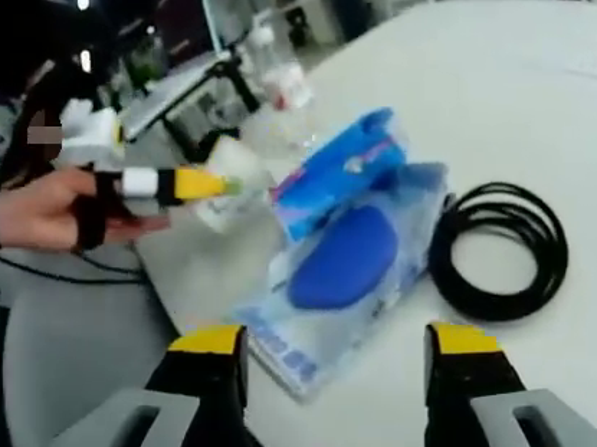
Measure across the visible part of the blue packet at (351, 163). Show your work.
Physical span ~ 13.0 cm
Opposite edges: (278, 219), (395, 131)
Span in pixels = sqrt((395 - 278)**2 + (219 - 131)**2) = 146 px
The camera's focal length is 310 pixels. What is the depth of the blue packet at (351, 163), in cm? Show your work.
Distance = focal length * physical span / span in pixels = 310 * 13.0 / 146 = 27.6 cm
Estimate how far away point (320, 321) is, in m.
0.212
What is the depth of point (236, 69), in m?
0.683
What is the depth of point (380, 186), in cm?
28.2
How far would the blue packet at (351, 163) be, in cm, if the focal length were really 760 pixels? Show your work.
Distance = focal length * physical span / span in pixels = 760 * 13.0 / 146 = 67.7 cm
